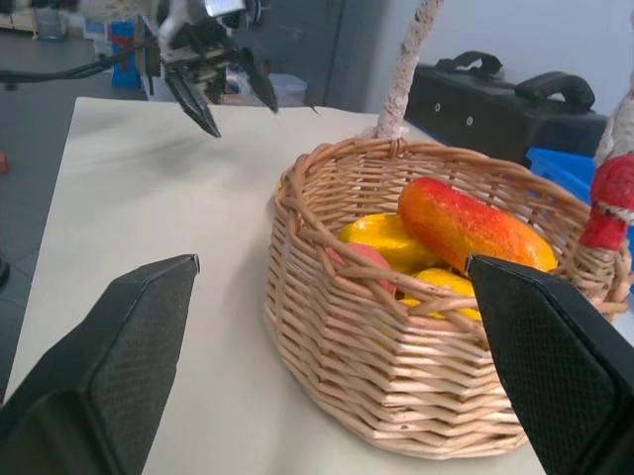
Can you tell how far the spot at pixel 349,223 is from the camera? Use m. 0.329 m
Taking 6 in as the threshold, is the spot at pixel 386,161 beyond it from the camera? yep
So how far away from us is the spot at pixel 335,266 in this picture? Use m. 0.177 m
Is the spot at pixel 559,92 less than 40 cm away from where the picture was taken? nope
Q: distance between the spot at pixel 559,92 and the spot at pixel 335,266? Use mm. 636 mm
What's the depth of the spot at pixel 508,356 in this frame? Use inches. 3.1 in
